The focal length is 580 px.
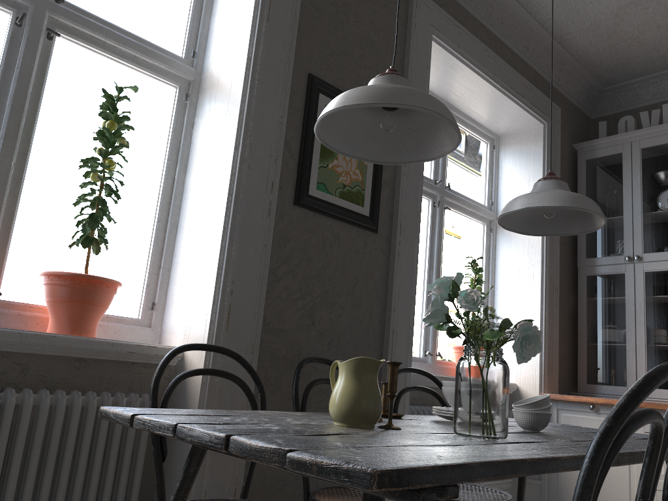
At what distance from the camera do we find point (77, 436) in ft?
6.34

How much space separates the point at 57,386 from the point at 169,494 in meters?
0.55

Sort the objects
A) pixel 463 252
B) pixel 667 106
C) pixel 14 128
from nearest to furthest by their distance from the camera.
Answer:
pixel 14 128 → pixel 667 106 → pixel 463 252

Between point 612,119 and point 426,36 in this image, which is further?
point 612,119

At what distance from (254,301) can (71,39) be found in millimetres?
1252

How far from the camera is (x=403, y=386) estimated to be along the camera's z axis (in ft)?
9.22

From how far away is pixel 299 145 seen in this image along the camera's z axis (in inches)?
98.9

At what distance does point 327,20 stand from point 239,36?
18.9 inches

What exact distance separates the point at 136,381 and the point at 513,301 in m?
2.74

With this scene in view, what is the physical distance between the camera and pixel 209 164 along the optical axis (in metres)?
2.38

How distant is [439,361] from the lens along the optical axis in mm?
3719

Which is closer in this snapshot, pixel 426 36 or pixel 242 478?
pixel 242 478

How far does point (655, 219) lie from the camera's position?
3.96 metres

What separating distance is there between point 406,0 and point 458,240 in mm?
7354

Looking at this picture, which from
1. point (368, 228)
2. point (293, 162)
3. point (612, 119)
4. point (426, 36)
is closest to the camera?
point (293, 162)

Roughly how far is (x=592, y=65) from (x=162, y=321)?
3.67 metres

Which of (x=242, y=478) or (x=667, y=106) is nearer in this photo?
(x=242, y=478)

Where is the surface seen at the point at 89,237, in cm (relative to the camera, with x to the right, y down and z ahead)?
(-97, -5, 209)

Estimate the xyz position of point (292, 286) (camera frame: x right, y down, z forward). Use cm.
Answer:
(-28, 15, 241)

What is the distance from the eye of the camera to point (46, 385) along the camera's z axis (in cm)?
191

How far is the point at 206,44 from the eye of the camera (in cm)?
265

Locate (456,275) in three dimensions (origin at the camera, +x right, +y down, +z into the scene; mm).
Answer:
(260, 67, 1536)

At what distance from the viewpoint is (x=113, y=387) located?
6.76 feet
